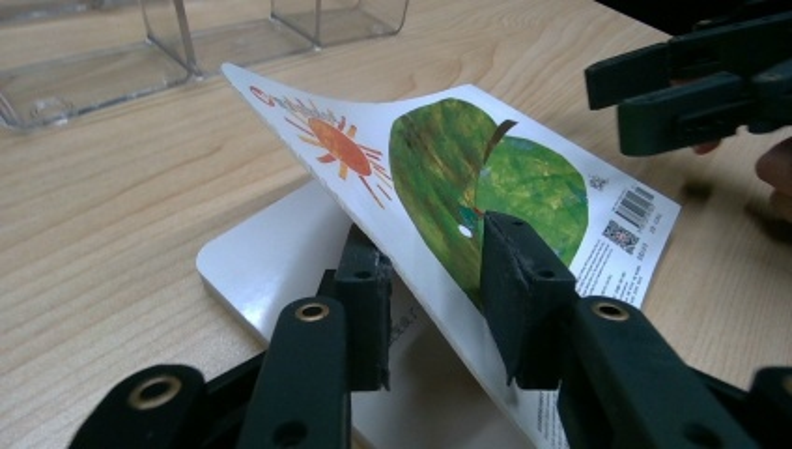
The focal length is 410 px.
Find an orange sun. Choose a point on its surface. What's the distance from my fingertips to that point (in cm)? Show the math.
Where the fingertips would meet: pixel (430, 251), depth ≈ 11.4 cm
Orange sun: pixel (359, 158), depth ≈ 11.1 cm
Forward = object depth - fingertip depth = 11.1 - 11.4 = -0.3 cm
Right of the fingertips ≈ -2.0 cm
Down from the fingertips ≈ -2.6 cm
Total distance = √(forward² + right² + down²) = √((-0.3)² + (-2.0)² + (-2.6)²) = 3.3 cm
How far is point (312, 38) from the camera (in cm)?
26.0
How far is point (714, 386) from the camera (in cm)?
6.2
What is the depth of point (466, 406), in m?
0.128
